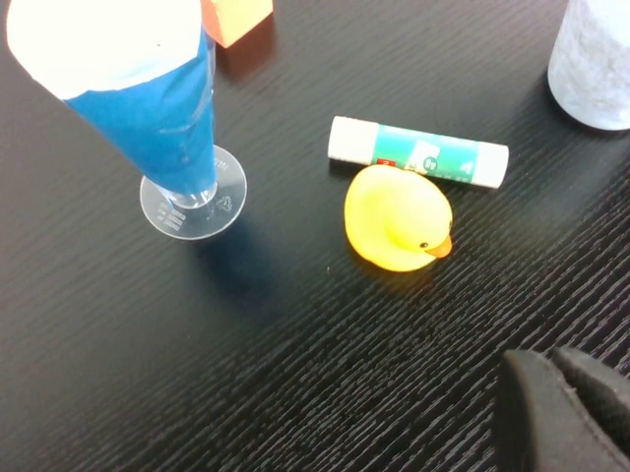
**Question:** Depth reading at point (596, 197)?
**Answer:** about 29.2 centimeters

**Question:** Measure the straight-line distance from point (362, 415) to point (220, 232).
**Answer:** about 10.8 centimeters

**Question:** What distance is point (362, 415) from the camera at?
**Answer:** about 25.6 centimeters

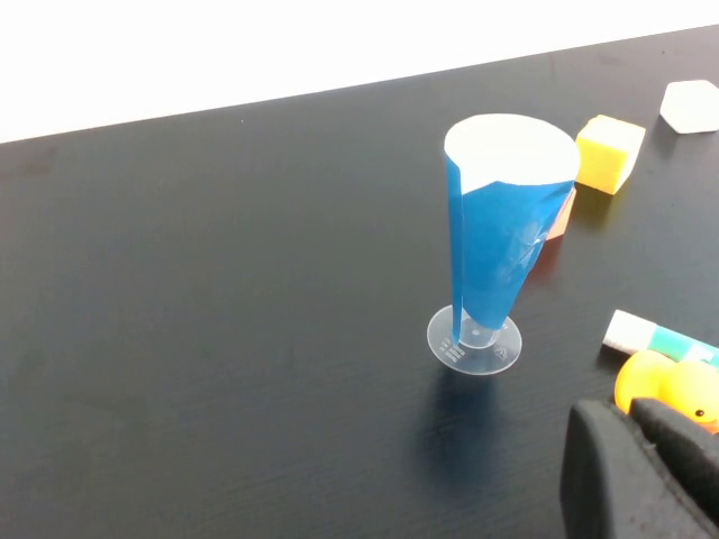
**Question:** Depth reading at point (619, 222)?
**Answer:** about 46.7 centimeters

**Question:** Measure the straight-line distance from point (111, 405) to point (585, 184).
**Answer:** about 35.1 centimeters

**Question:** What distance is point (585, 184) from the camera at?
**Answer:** about 49.8 centimeters

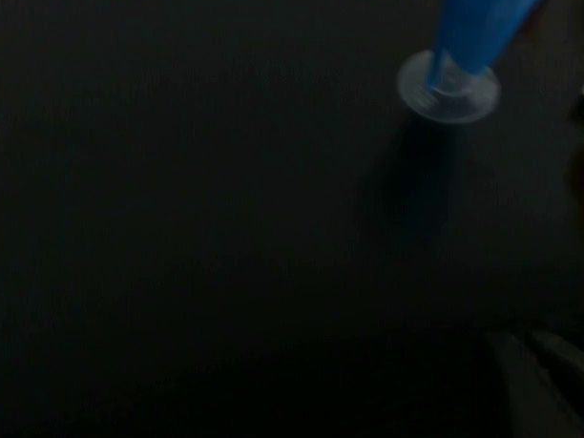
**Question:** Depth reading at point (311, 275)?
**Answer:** about 25.2 centimeters

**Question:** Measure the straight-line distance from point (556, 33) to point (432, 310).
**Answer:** about 19.9 centimeters

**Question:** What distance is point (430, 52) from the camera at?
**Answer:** about 33.2 centimeters

